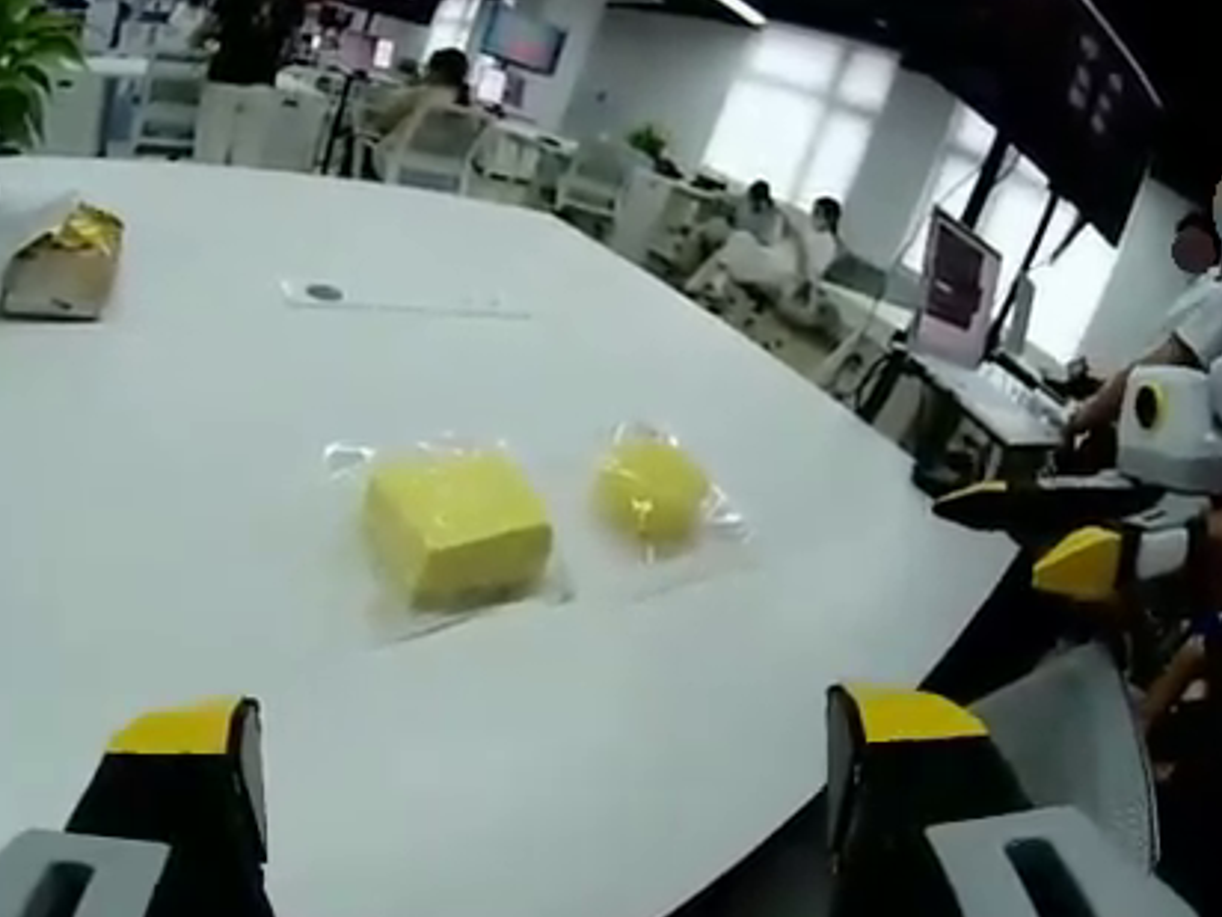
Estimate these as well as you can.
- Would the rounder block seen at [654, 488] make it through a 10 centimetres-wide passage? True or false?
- true
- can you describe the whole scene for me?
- a gripper with black and yellow fingers is over a white table holding two yellow objects in clear plastic wrapping, a flat clear or white strip and a brown and gold package. behind it is an office with desks, monitors, bright windows and a few people sitting around. another yellow-tipped gripper is visible on the right.
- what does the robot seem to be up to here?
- probably getting ready to pick up a wrapped item
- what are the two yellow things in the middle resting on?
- a white table
